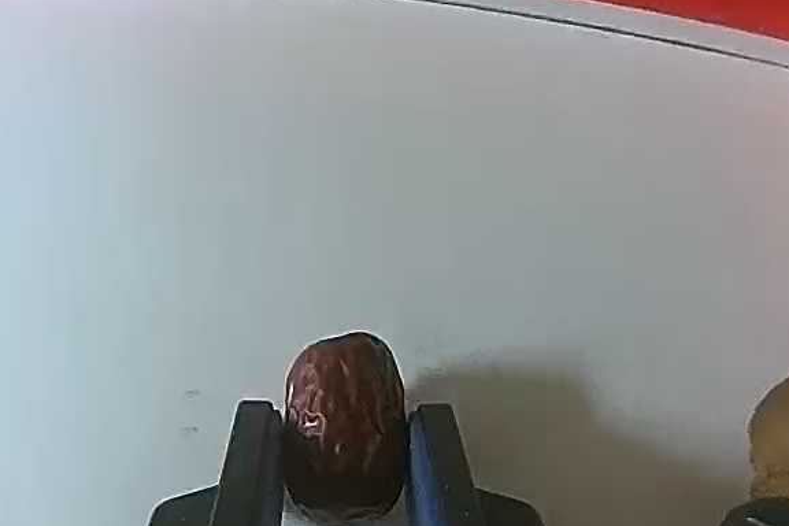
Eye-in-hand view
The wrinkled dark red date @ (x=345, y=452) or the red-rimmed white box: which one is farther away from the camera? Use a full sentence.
Ranking the wrinkled dark red date @ (x=345, y=452) and the red-rimmed white box by depth, the farther comes out as the red-rimmed white box.
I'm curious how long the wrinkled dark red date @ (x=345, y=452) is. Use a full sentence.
Judging from the image, the wrinkled dark red date @ (x=345, y=452) is about 0.027 meters long.
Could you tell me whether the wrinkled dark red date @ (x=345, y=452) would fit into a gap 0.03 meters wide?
Yes.
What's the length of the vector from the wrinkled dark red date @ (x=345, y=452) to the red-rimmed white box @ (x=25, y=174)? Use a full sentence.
The distance of the wrinkled dark red date @ (x=345, y=452) from the red-rimmed white box @ (x=25, y=174) is about 0.092 meters.
